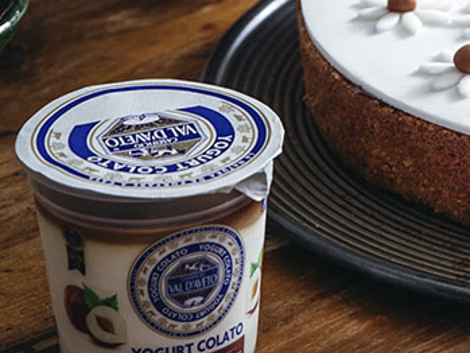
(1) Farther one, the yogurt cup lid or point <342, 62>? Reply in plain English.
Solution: Of the pair the yogurt cup lid and point <342, 62>, the one farther out is point <342, 62>.
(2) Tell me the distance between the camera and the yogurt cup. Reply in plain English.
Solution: From the lens, the yogurt cup is about 62.1 centimetres away.
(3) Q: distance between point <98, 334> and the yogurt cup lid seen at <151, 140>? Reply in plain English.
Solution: A string stretched from point <98, 334> to the yogurt cup lid seen at <151, 140> would measure 5.7 centimetres.
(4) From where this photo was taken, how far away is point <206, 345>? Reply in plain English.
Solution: As far as I can tell, point <206, 345> is 64.7 centimetres from the camera.
